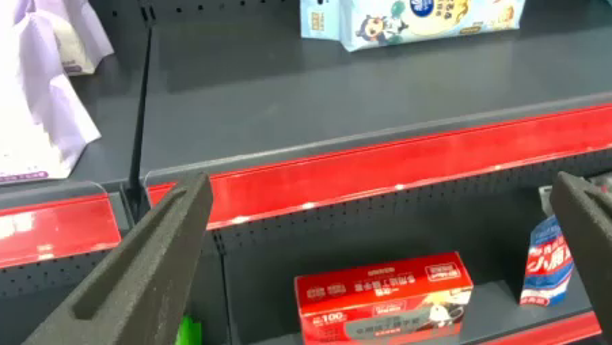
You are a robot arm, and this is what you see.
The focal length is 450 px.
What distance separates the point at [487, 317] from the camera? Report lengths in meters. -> roughly 0.671 meters
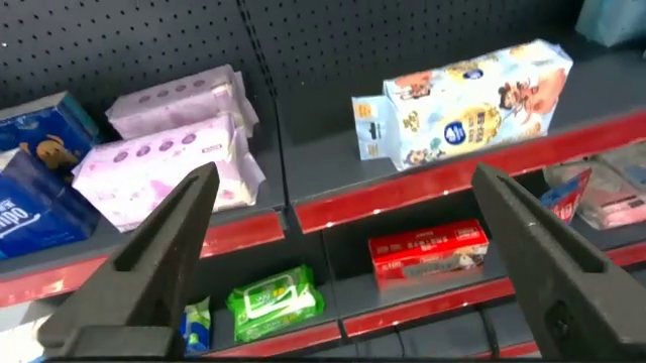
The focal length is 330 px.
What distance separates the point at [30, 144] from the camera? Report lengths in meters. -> roughly 0.529 meters
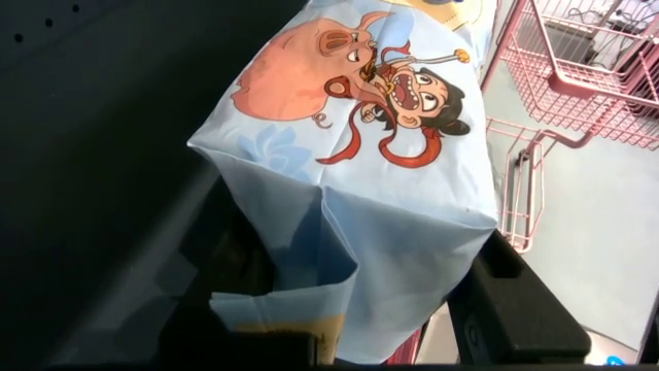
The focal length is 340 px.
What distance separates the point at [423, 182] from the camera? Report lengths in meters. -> roughly 0.074 meters
